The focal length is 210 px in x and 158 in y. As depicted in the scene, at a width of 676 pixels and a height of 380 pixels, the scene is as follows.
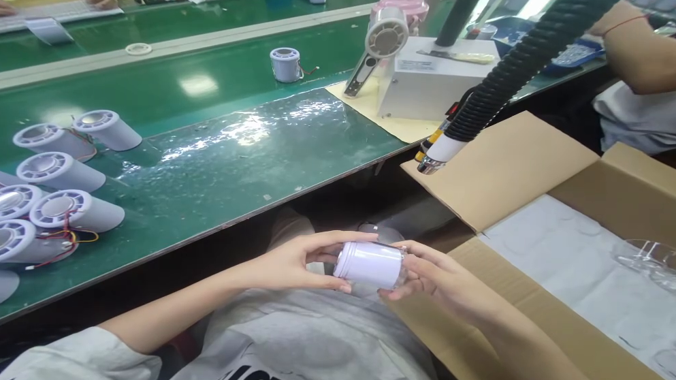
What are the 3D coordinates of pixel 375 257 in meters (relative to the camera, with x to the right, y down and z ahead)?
(0.035, 0.086, 0.205)

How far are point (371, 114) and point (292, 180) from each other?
0.233 meters

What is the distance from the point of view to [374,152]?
1.203 ft

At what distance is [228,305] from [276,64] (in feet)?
2.015

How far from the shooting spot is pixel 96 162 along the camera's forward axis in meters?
0.299

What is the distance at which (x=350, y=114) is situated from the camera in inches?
16.23

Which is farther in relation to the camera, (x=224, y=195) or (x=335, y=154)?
(x=335, y=154)

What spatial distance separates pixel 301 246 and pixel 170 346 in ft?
2.693

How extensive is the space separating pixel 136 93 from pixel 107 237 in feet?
1.112

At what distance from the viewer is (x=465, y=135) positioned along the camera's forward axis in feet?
0.703

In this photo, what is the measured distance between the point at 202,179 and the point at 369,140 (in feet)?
0.919

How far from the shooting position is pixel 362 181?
1043 mm

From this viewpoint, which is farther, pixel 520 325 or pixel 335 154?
pixel 335 154

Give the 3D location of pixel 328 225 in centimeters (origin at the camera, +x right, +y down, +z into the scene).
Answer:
(-5.4, 24.6, 108.5)

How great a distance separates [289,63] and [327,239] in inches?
18.31

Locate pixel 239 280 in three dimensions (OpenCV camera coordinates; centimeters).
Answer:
(-9.7, 11.9, 19.5)

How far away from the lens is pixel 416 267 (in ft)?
0.654

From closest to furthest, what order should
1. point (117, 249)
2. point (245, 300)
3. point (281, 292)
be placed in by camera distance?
point (117, 249)
point (245, 300)
point (281, 292)

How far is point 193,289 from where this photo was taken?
0.195 m

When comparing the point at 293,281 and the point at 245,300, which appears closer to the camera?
the point at 293,281

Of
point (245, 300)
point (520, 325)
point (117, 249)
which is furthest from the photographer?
point (245, 300)

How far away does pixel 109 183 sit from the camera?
283 mm

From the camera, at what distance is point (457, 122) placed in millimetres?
210
